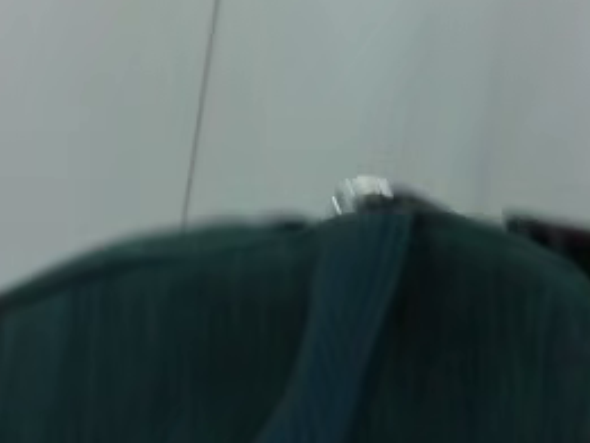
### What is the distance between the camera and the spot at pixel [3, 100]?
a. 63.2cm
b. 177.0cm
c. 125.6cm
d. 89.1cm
a

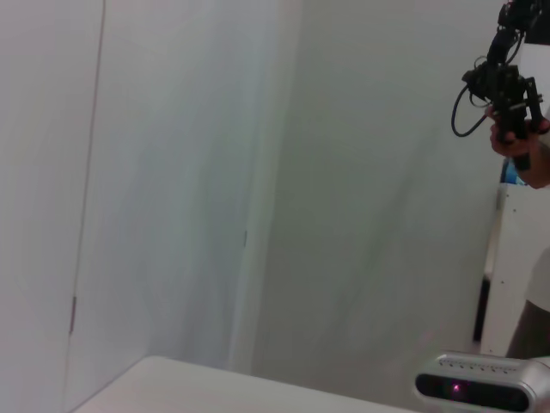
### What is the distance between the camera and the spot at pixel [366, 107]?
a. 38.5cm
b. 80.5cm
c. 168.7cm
c

